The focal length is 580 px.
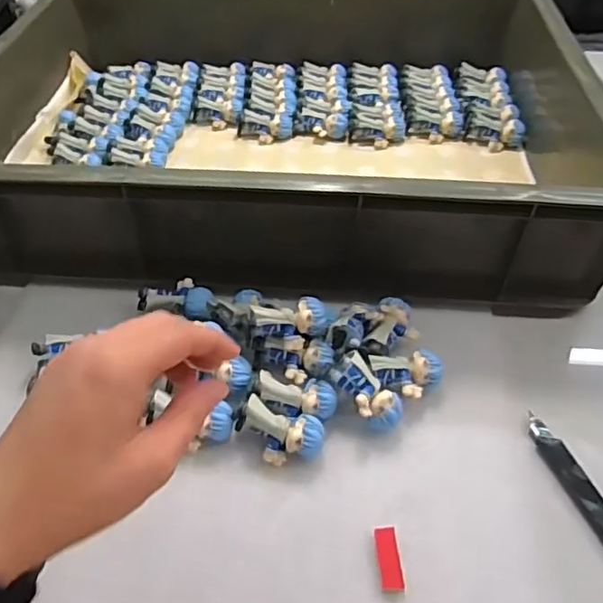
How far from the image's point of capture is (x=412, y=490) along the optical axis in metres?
0.40

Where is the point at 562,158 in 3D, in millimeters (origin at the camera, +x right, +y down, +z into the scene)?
(252, -139, 569)

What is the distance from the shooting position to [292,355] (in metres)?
0.44

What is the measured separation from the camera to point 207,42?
2.453 ft

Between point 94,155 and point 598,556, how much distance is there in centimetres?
55.4

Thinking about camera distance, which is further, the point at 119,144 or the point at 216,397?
the point at 119,144

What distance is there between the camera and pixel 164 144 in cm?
62.5

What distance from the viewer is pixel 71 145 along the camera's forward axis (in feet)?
2.01

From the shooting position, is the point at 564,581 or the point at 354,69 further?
the point at 354,69

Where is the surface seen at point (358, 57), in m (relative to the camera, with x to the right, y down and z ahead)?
(0.073, -0.314, 0.730)

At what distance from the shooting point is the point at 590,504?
38.4 cm

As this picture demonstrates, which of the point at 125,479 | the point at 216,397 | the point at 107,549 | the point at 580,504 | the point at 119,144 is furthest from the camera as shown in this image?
the point at 119,144

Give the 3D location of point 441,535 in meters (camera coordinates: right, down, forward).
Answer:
(0.086, 0.145, 0.380)

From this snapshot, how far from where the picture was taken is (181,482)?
15.39 inches

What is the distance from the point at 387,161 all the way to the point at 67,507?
20.44 inches

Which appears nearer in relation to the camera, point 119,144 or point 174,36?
point 119,144

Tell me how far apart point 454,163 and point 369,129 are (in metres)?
0.10

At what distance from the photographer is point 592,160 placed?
54.1 centimetres

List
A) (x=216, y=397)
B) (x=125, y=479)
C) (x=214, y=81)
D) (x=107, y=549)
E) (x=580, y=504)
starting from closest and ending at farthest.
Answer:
(x=125, y=479)
(x=216, y=397)
(x=107, y=549)
(x=580, y=504)
(x=214, y=81)

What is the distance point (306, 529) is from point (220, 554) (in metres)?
0.06

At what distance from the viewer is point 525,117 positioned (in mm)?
669

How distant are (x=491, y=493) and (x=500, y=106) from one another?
1.470 ft

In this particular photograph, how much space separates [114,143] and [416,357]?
399 mm
